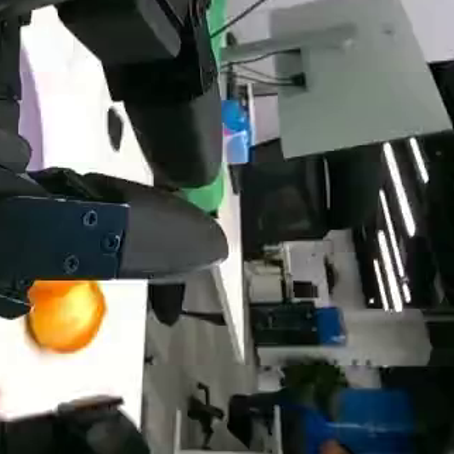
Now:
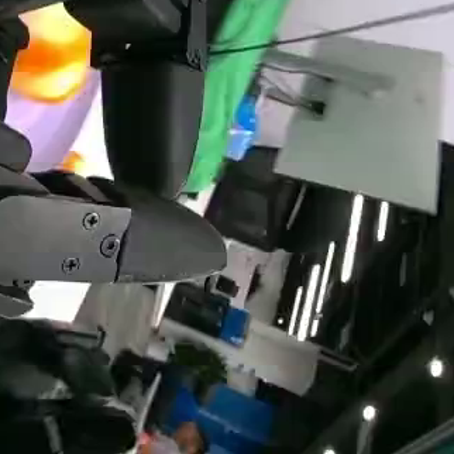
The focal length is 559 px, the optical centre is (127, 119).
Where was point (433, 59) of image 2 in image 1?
out of view
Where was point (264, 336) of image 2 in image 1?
[363, 322]
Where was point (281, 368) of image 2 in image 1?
[394, 347]
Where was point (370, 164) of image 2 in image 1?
[371, 110]
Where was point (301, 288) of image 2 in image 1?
[376, 260]
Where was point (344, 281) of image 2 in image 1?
[412, 234]
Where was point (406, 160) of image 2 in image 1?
[403, 91]
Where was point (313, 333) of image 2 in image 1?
[408, 299]
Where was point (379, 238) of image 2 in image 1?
[425, 179]
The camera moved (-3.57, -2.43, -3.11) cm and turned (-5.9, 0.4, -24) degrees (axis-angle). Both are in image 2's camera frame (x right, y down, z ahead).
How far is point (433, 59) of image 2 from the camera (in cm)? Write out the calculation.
Same point in image 1: out of view, so can't triangulate
Estimated depth ~ 146.2 cm
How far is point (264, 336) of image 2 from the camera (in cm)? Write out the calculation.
Same point in image 1: (363, 322)
Lens distortion: small
Corrected for the turn = (363, 322) rotated by (5.9, -0.4, 24) degrees = (262, 333)
Shift in y = 333 - 336 = -3 px, too small to triangulate
Estimated depth ~ 538.3 cm
